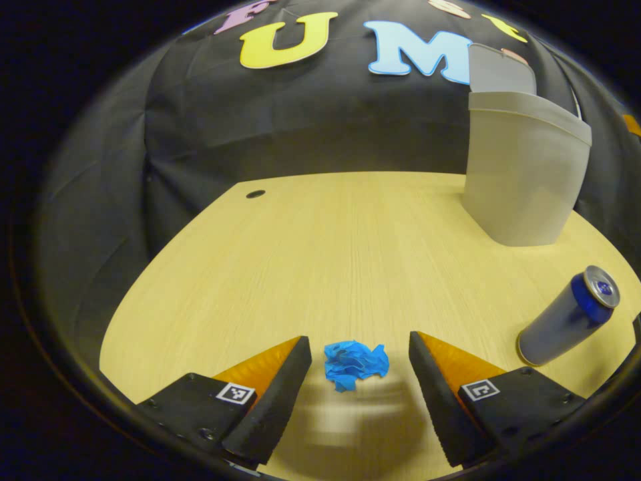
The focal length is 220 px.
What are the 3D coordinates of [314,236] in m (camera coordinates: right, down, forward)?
(-0.011, -0.007, 0.355)

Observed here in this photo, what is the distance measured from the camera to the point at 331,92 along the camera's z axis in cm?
50.1

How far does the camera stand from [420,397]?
11.6 centimetres

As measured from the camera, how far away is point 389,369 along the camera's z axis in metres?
0.15

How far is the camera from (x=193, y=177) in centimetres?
73.1

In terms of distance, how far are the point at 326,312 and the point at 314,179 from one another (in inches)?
20.56

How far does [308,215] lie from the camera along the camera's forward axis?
425 millimetres

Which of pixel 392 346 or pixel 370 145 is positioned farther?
pixel 370 145

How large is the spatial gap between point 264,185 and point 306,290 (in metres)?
0.52

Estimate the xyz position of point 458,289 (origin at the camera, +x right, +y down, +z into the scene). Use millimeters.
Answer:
(164, 68, 212)

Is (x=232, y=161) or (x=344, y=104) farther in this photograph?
(x=232, y=161)

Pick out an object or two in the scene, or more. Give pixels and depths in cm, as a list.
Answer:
- wooden desktop (330, 253): 31.0 cm
- blue crumpled paper (355, 364): 15.0 cm
- grey garbage bin (524, 174): 18.2 cm

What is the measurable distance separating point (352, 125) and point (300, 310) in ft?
2.00

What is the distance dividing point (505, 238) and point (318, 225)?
13.09 inches

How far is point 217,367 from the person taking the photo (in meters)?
0.17

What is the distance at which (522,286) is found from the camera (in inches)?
7.21

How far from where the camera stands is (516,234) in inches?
9.31

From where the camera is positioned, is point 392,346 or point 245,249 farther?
point 245,249
